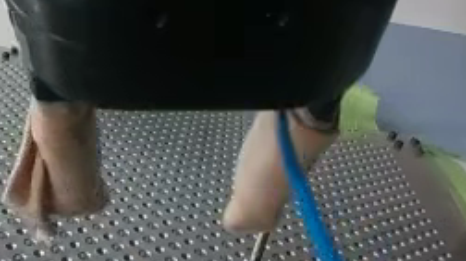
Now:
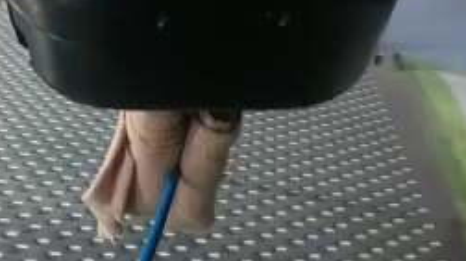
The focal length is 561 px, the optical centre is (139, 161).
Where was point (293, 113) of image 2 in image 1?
[336, 201]
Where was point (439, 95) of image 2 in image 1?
[464, 185]
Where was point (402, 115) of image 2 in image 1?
[436, 207]
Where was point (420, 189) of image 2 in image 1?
out of view
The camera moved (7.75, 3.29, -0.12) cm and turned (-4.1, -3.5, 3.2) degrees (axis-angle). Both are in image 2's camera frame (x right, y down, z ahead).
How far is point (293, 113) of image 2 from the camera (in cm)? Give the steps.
Same point in image 1: (336, 201)
Lens distortion: small
Corrected for the turn = (336, 201) rotated by (4.1, 3.5, -3.2) degrees = (376, 149)
Parallax in x = 376 - 293 = 83 px
Pixels from centre = 376 - 139 = 237 px
Depth = (focal length × move right - pixels from centre × move ahead) / parallax = (561 × 7.75 - 237 × (-0.12)) / 83 = (4347.75 - (-28.44)) / 83 = 4376.19 / 83 = 52.7 cm
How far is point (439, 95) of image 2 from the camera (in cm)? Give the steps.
Same point in image 1: (464, 185)
Lens distortion: small
Corrected for the turn = (464, 185) rotated by (4.1, 3.5, -3.2) degrees = (511, 125)
Parallax in x = 511 - 439 = 72 px
Pixels from centre = 511 - 139 = 372 px
Depth = (focal length × move right - pixels from centre × move ahead) / parallax = (561 × 7.75 - 372 × (-0.12)) / 72 = (4347.75 - (-44.64)) / 72 = 4392.39 / 72 = 61.0 cm
